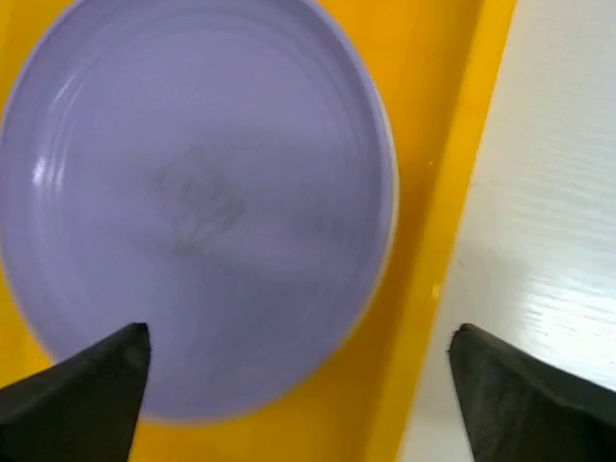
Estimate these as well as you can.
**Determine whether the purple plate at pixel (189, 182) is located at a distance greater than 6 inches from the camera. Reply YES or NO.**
YES

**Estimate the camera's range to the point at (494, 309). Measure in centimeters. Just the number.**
24.0

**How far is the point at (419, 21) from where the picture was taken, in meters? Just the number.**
0.258

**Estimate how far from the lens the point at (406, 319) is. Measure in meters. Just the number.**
0.191

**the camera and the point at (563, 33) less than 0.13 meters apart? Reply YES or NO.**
NO

